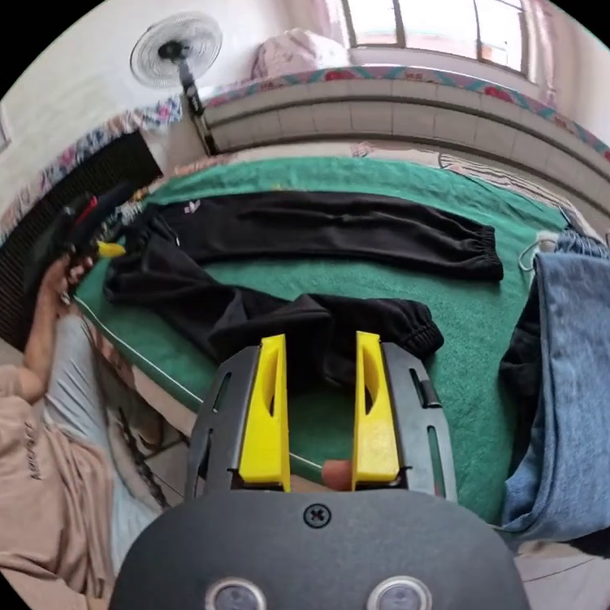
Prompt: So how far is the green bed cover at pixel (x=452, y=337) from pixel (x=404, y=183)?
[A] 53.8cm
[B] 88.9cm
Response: [B]

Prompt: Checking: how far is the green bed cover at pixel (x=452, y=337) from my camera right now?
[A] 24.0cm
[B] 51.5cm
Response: [B]

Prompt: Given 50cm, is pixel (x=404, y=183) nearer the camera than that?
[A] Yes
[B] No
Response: [B]

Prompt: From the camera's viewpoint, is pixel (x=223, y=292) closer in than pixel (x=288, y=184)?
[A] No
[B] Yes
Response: [B]

